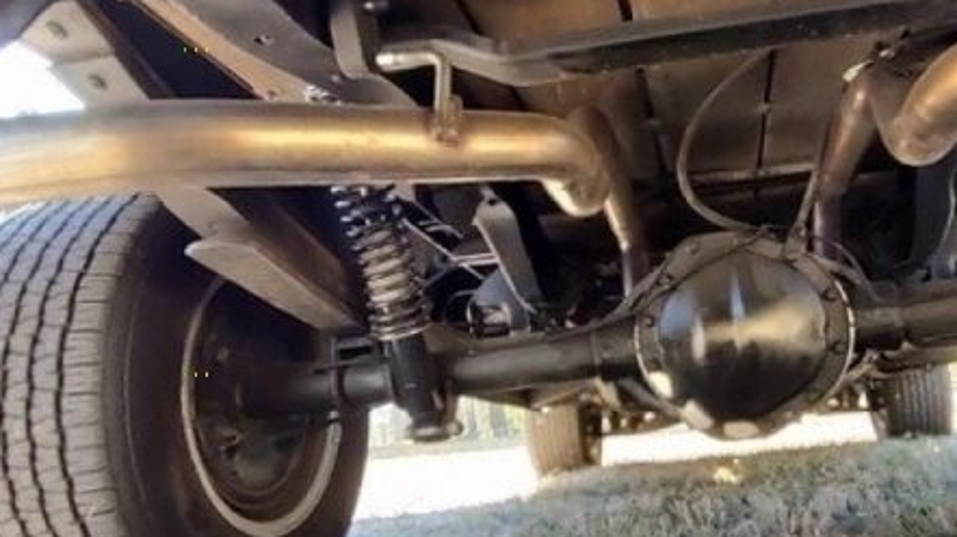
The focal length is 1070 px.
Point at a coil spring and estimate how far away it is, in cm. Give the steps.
Location: (382, 260)
Endpoints: (358, 187), (408, 336)
Apparent size = √((408 - 358)² + (336 - 187)²) = 157 px
Physical size ≈ 19.0 cm
Depth = focal length · physical size / apparent size = 1070 · 19.0 / 157 = 129.5 cm
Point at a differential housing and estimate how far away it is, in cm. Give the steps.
Location: (743, 332)
Endpoints: (635, 334), (851, 332)
Apparent size = √((851 - 635)² + (334 - 332)²) = 216 px
Physical size ≈ 27.5 cm
Depth = focal length · physical size / apparent size = 1070 · 27.5 / 216 = 136.2 cm
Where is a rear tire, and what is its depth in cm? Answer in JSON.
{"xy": [111, 431], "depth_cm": 124.2}
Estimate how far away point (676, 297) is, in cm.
137.5
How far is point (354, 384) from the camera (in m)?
1.463
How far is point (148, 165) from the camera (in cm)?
83.2
